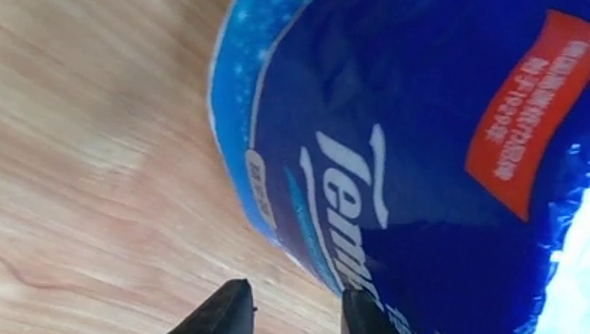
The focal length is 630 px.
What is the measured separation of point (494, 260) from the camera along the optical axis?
105 millimetres

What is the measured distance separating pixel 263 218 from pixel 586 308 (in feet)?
0.295

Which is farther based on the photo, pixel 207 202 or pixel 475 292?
pixel 207 202

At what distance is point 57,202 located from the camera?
0.182 metres

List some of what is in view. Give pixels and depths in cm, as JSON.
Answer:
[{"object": "blue pack", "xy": [436, 137], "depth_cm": 11.3}]

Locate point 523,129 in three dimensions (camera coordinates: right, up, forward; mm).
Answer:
(38, 6, 102)

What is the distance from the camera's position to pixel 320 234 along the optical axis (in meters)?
0.146

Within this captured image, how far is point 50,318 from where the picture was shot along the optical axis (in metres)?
0.195

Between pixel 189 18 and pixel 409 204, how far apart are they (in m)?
0.096

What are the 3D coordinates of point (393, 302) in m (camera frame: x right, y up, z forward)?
(0.021, -0.029, 0.129)

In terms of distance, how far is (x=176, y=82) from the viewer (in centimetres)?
18.8

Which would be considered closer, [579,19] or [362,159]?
[579,19]

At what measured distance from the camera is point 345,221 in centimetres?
13.6

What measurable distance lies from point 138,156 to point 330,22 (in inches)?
3.12

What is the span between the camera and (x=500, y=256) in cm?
10.4

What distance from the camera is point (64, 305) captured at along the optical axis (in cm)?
19.6

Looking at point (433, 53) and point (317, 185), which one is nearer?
point (433, 53)

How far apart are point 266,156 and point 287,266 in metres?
0.097
